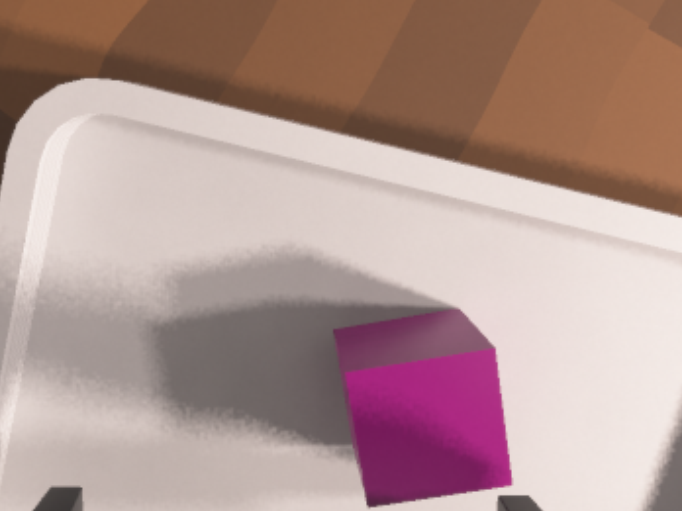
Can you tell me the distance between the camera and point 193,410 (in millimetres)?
194

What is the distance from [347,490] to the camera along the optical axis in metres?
0.202

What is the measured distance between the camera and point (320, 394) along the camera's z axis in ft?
0.643

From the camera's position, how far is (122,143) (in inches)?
7.06

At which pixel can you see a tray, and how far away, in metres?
(236,402), 0.194 metres

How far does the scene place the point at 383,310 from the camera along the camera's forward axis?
0.634 feet

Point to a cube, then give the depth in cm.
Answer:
(424, 408), 16.6 cm
